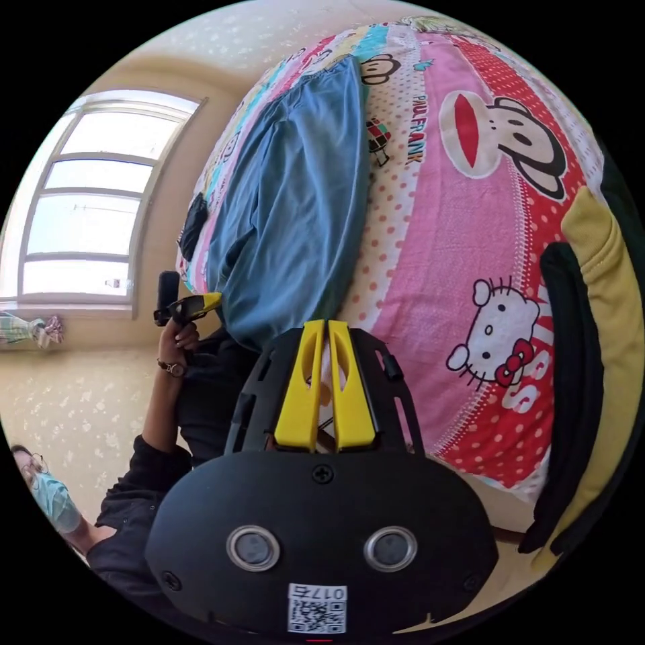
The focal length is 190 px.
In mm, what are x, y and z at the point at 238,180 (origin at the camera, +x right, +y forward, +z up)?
(-206, 365, 381)

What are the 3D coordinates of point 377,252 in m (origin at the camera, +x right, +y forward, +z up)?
(0.057, 0.167, 0.074)

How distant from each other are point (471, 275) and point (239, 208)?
1.422ft

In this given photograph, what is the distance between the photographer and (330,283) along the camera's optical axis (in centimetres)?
18.2

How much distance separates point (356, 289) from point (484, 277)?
0.116 m

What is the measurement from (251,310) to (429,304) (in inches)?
9.71

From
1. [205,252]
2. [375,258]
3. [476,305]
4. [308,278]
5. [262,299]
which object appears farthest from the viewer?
[205,252]

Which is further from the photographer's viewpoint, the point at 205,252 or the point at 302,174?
the point at 205,252

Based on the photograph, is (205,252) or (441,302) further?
(205,252)

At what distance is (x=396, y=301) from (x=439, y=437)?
132mm

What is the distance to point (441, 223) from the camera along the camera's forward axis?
12.8cm

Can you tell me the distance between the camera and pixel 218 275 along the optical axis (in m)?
0.336

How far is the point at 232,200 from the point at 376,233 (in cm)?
42.1

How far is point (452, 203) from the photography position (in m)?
0.120

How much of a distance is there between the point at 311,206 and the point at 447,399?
10.50 inches

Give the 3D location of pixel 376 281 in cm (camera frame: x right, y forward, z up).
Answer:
(5.3, 16.6, 4.5)

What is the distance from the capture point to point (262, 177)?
0.263 m

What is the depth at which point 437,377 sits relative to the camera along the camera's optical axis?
131 mm

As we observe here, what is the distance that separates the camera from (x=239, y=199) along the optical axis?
13.64 inches

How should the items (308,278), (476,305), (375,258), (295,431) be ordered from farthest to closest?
(308,278) > (375,258) > (476,305) > (295,431)

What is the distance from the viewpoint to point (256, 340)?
0.288 meters

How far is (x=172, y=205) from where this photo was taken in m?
0.927

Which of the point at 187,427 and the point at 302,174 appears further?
the point at 187,427
